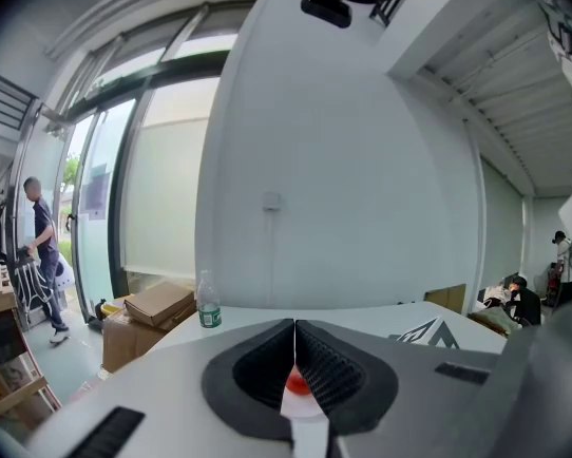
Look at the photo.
distance from camera to point <184, 292>, in mm? A rough figure will do. -> 622
Range to point <253, 291>, in mm? A rough figure will do. -> 724
Could you estimate how far point <268, 213> is from the camera, in mm? A rough figure will do. -> 746
Which of point <179, 311> and point <317, 245> is the camera farther from? -> point <317, 245>
How far is point <290, 103> from where the picture was taken, in mm? A rough figure will do. -> 771
